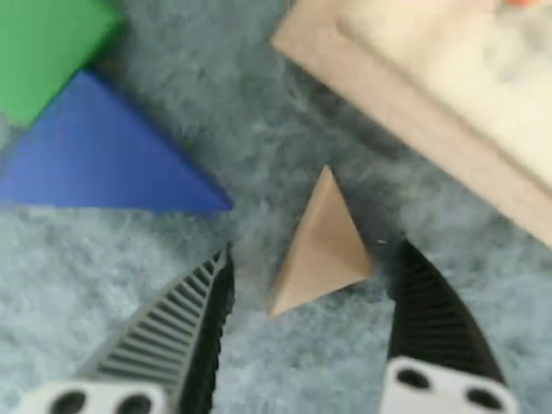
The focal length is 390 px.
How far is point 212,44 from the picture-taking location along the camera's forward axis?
0.095 m

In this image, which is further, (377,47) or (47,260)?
(47,260)

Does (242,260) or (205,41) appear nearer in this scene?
(205,41)

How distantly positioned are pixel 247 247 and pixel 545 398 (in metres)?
0.127

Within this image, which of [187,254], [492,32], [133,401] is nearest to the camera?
[133,401]

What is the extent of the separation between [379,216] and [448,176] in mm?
22

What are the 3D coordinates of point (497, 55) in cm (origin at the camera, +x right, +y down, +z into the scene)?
(5.3, -3.6, 9.3)

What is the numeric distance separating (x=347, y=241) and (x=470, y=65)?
0.054 m

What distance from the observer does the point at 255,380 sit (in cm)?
13.9

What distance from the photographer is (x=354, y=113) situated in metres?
0.101

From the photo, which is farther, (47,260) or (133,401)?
(47,260)

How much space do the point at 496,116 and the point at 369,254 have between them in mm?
50

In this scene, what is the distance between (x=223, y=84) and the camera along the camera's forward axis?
9.8 centimetres

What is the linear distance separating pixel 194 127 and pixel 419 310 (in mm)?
73

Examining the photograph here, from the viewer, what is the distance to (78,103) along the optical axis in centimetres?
9.2

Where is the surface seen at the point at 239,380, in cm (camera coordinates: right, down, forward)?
(-1.3, 6.1, 13.9)

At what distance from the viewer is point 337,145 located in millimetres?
105

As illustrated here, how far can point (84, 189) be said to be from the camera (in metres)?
0.101

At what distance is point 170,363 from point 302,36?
0.075m

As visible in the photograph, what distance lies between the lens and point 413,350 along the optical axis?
8.3cm

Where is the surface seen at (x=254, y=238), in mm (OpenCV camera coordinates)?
(-6, 9, 116)

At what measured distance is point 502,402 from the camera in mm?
70

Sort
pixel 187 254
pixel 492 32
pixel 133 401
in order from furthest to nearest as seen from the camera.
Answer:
pixel 187 254, pixel 492 32, pixel 133 401
